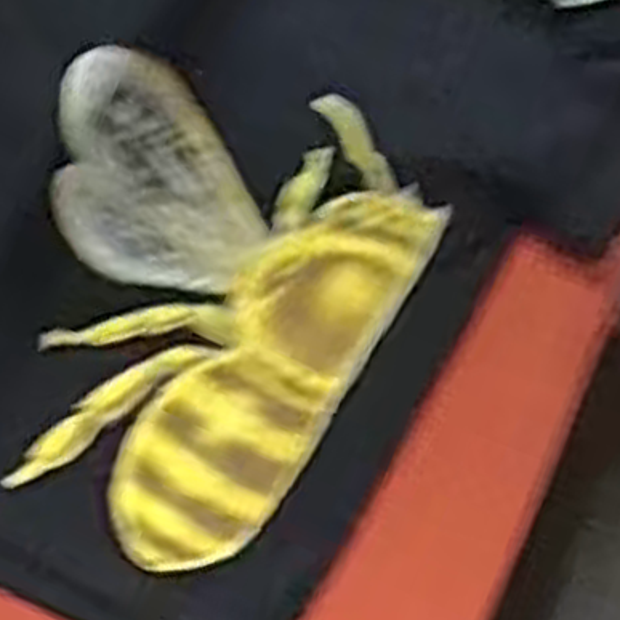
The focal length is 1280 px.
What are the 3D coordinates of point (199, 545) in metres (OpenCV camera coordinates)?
(-0.048, 0.103, 0.557)

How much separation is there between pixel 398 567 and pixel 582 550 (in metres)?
0.14

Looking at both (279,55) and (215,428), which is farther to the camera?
(279,55)

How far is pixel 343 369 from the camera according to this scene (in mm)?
601

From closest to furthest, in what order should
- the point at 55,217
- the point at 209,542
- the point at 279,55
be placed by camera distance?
1. the point at 209,542
2. the point at 55,217
3. the point at 279,55

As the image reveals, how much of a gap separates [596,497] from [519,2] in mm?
273

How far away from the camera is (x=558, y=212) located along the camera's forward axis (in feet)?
2.13

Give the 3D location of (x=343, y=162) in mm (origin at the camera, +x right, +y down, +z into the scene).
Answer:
(17, -75, 658)

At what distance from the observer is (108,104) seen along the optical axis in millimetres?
664

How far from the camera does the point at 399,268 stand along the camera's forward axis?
0.63 m

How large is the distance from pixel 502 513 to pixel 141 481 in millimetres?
160

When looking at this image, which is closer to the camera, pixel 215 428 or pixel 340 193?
pixel 215 428

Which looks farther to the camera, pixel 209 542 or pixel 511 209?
pixel 511 209

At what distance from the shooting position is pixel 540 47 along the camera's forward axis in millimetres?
700

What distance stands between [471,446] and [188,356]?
137 millimetres

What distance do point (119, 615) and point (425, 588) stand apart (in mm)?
131

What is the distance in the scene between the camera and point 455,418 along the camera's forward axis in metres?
0.59

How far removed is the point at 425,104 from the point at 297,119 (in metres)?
0.07

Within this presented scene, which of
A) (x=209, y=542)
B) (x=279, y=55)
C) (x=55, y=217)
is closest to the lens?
(x=209, y=542)

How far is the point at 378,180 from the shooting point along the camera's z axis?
2.148ft

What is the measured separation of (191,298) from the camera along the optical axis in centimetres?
61.8

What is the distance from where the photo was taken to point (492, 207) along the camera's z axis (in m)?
0.65

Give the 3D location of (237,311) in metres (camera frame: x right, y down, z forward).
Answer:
(-0.035, 0.001, 0.615)
